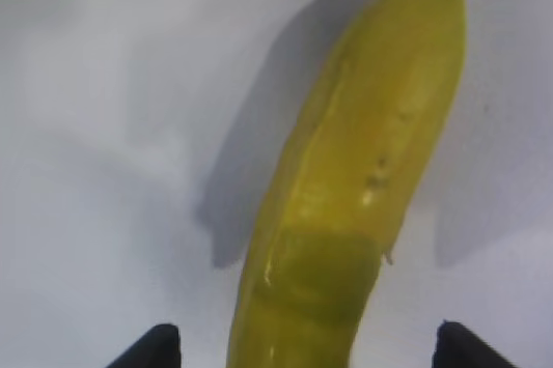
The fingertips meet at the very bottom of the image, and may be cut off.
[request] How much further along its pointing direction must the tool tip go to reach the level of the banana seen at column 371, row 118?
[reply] 0.018 m
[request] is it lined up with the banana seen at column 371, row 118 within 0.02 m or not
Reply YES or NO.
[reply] NO
